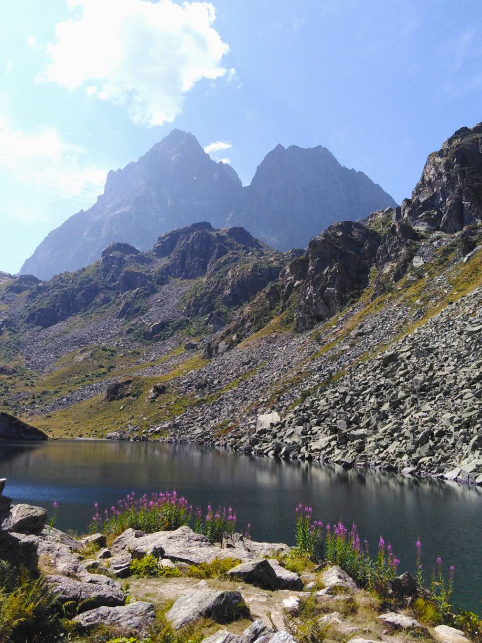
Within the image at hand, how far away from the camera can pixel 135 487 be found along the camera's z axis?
48.5 metres

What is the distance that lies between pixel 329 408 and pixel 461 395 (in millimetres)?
26005

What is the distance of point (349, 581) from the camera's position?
1712 cm

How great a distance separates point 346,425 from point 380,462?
12.5 metres

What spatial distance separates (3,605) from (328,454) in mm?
62934

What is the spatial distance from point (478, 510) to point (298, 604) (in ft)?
89.8

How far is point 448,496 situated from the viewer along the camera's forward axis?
39.7 meters

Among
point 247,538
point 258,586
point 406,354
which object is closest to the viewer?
point 258,586

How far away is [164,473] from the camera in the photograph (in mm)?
59289

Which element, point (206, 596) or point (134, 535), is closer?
point (206, 596)

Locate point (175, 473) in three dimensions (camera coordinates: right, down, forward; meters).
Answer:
(-9.31, 21.71, 59.01)

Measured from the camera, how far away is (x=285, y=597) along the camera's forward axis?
50.0ft

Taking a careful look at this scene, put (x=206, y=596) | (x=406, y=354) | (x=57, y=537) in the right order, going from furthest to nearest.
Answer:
(x=406, y=354)
(x=57, y=537)
(x=206, y=596)

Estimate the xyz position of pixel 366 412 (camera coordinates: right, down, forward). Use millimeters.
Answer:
(20836, 15205, 68965)

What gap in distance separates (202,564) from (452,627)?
9.54 metres

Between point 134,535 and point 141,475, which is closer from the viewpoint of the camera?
point 134,535

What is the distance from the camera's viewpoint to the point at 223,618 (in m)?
12.1

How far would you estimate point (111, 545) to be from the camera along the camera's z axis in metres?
23.0

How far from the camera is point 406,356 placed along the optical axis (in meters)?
76.2

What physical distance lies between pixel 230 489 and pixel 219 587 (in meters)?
32.6

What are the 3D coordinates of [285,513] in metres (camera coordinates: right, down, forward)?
(3.85, 16.66, 35.91)

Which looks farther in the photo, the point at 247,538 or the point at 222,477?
the point at 222,477

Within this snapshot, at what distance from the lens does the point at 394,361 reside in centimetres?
7866
